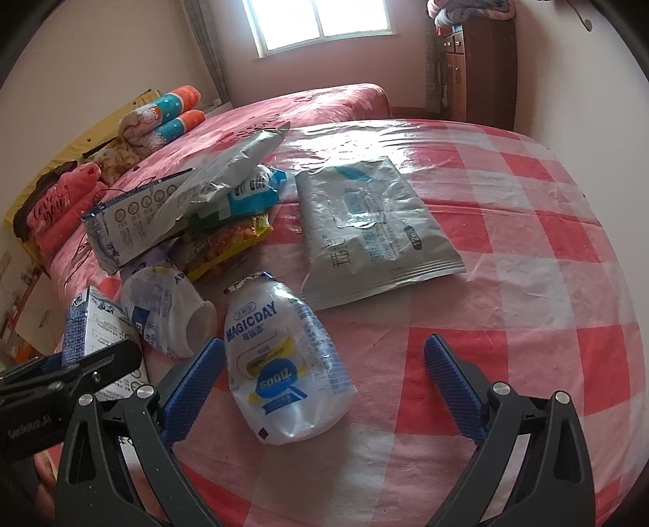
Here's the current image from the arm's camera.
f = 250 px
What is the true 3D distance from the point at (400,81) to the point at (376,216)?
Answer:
240.2 centimetres.
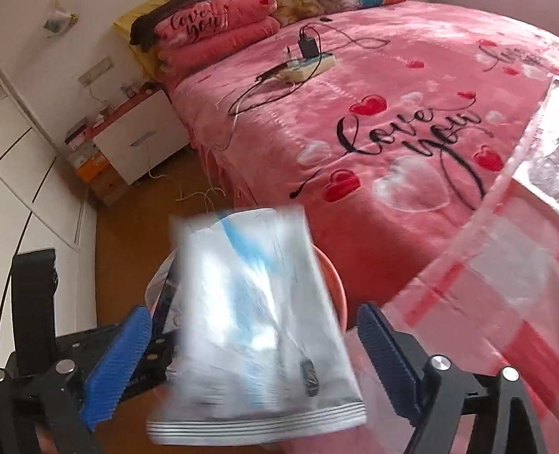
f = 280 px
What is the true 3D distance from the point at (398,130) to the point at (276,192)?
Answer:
22.8 centimetres.
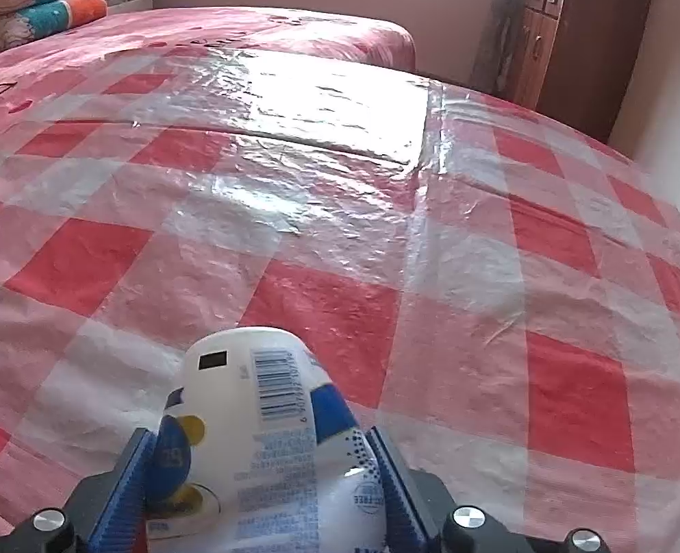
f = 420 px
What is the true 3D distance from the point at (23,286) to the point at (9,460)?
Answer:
8.4 centimetres.
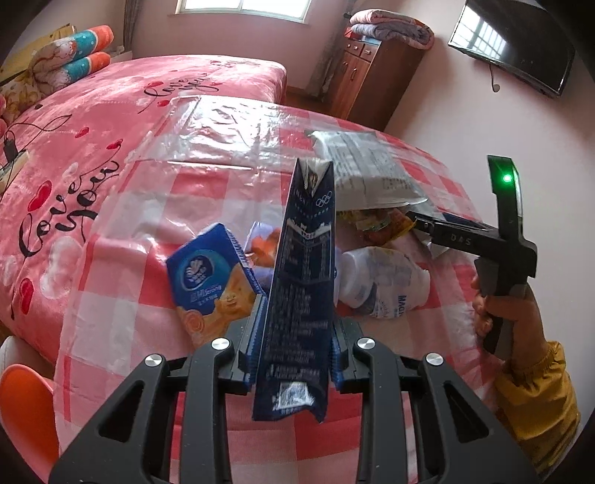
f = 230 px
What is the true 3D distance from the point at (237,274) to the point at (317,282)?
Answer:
6.2 centimetres.
